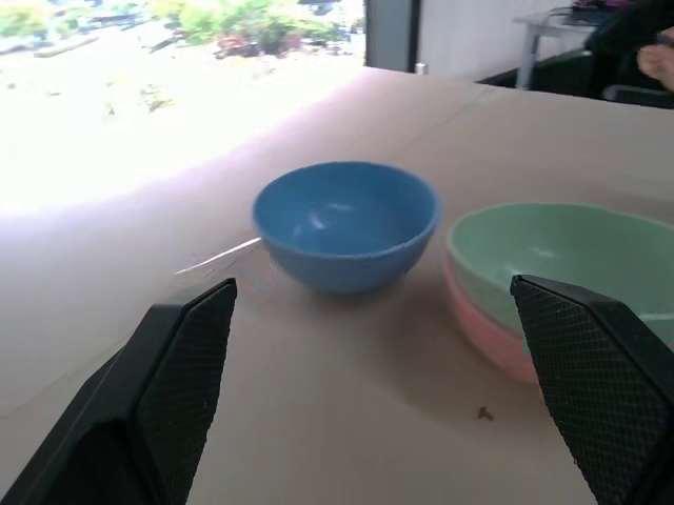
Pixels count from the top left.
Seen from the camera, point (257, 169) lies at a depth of 47.7 cm.
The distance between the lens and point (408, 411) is 22.6 cm.
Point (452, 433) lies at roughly 21.5 cm from the camera.
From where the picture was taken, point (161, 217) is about 40.3 cm away.
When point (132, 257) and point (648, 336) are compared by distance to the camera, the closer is point (648, 336).
